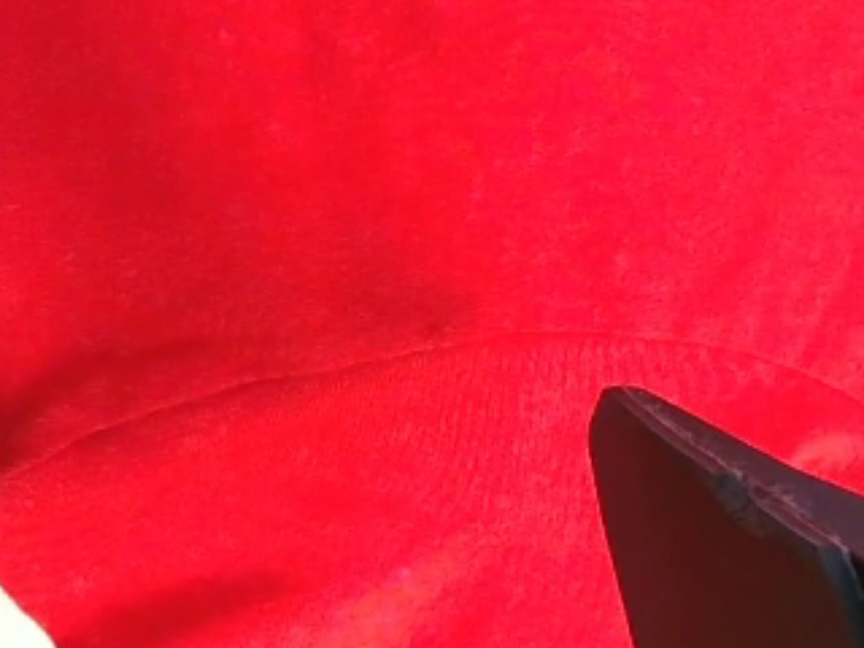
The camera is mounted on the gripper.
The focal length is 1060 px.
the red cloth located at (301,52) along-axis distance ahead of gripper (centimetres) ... 4
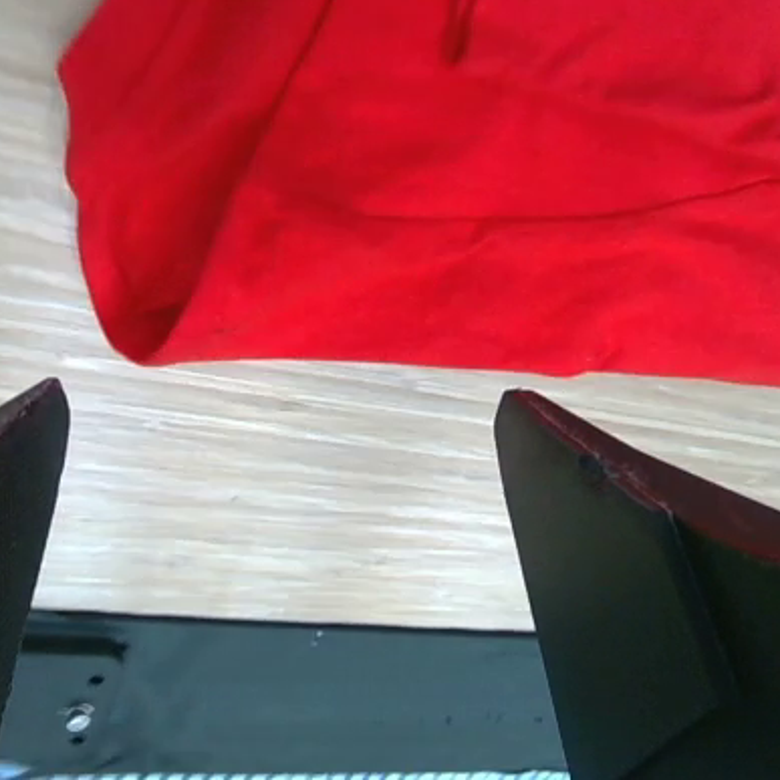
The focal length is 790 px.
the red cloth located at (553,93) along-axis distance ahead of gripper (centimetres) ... 12
